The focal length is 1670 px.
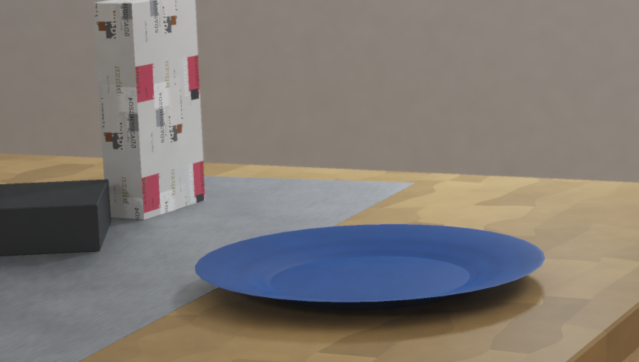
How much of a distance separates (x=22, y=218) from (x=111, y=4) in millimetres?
209

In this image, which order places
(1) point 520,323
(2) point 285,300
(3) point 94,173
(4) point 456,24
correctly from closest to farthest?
(1) point 520,323 < (2) point 285,300 < (3) point 94,173 < (4) point 456,24

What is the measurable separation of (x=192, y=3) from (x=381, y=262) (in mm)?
363

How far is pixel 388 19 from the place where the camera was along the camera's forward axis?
15.236 feet

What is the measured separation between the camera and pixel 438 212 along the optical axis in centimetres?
138.1

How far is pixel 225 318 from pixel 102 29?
40.1 centimetres

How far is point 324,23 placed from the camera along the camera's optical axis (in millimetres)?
4720

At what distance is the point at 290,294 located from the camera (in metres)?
1.102

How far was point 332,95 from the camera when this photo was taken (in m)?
4.749

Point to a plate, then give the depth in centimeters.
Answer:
[369, 265], 117.9 centimeters

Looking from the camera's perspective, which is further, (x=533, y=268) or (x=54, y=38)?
(x=54, y=38)

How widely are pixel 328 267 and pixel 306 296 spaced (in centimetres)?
8.3

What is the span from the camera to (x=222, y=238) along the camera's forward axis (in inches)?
51.50

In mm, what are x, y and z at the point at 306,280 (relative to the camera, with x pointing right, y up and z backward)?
(-9, -68, -1139)

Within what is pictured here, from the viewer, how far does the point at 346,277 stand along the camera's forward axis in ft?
3.750

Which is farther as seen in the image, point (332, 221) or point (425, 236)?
point (332, 221)

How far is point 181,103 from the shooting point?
56.36 inches

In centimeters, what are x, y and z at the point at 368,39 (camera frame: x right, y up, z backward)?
(13.8, 39.6, -467.7)
